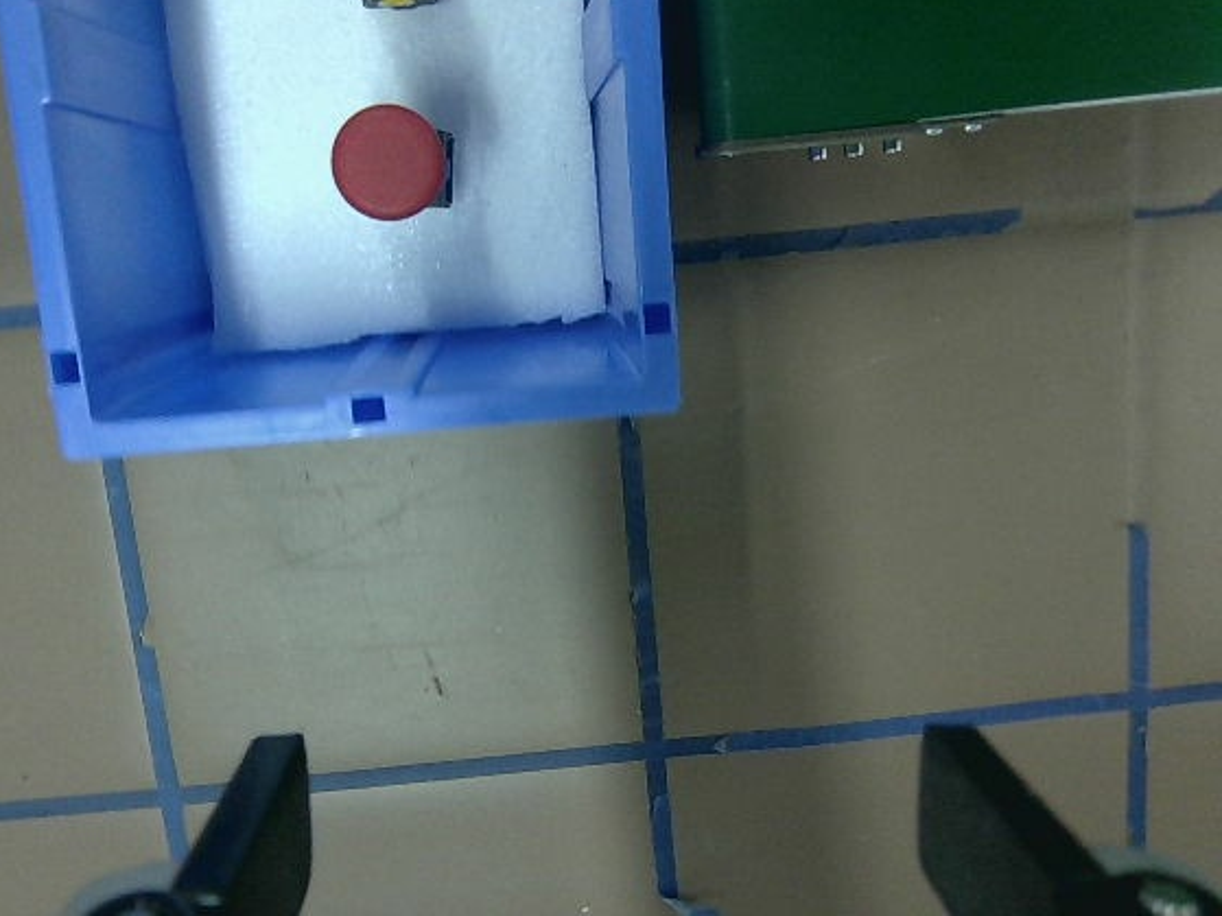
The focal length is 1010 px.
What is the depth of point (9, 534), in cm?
46.0
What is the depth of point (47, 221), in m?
0.31
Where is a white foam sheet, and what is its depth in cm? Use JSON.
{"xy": [283, 53], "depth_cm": 39.9}
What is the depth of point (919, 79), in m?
0.36
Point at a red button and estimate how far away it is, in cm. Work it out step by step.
Position in the image: (388, 151)
Endpoints: (390, 106), (390, 219)
Apparent size = 219 − 106 = 113 px
Physical size ≈ 3.7 cm
Depth = focal length × physical size ÷ apparent size = 1010 × 3.7 ÷ 113 = 33.1 cm
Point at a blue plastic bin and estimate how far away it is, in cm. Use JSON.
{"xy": [141, 385], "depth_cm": 34.8}
